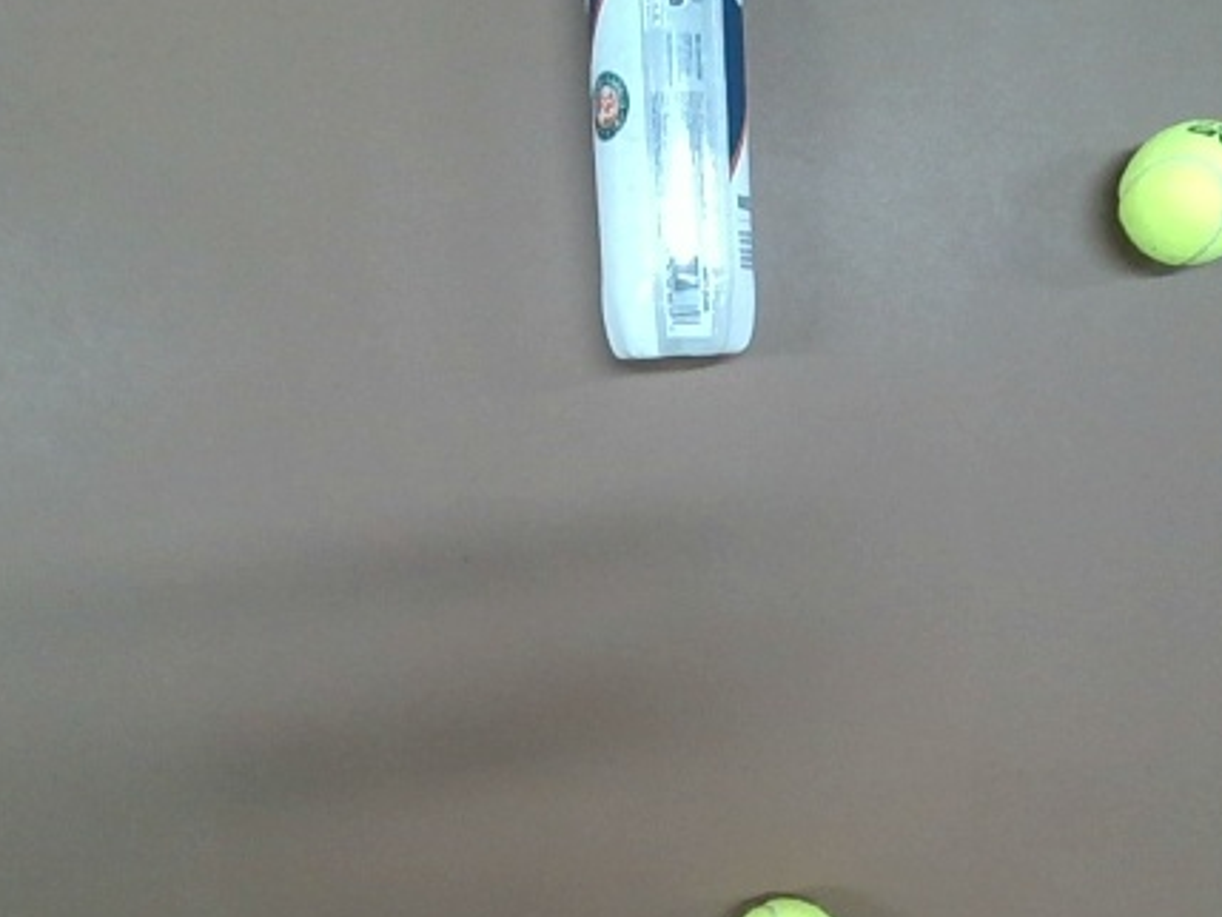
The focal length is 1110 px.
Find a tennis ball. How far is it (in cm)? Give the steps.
Pixel: (1194, 180)
Opposite edges: (1194, 121), (1194, 263)
Size in pixels = 263 - 121 = 142 px
Actual size ~ 6.5 cm
Depth = focal length * actual size / size in pixels = 1110 * 6.5 / 142 = 50.8 cm
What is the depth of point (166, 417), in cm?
60.1
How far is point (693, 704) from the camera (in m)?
0.626
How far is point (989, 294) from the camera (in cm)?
57.7
